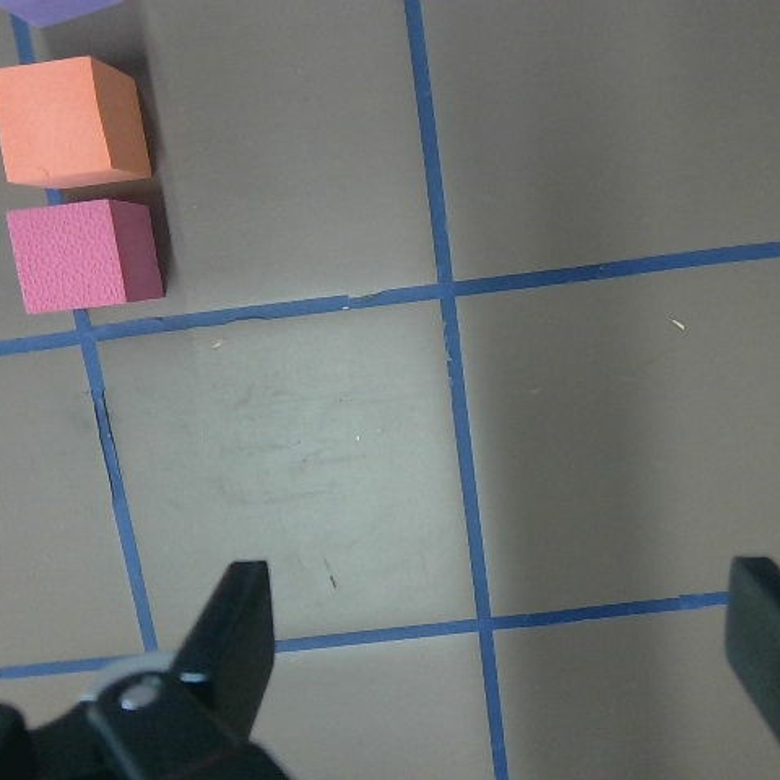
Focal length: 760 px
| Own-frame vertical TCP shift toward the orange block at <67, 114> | Up. |
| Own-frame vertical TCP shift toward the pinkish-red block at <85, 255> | Up. |
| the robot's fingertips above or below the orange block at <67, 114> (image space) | Below. |
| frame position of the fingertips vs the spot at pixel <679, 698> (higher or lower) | Higher. |
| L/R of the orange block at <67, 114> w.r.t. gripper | Left. |
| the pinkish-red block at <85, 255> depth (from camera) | 43.1 cm. |
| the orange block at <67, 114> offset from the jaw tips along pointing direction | 28.8 cm. |
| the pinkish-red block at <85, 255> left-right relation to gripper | Left. |
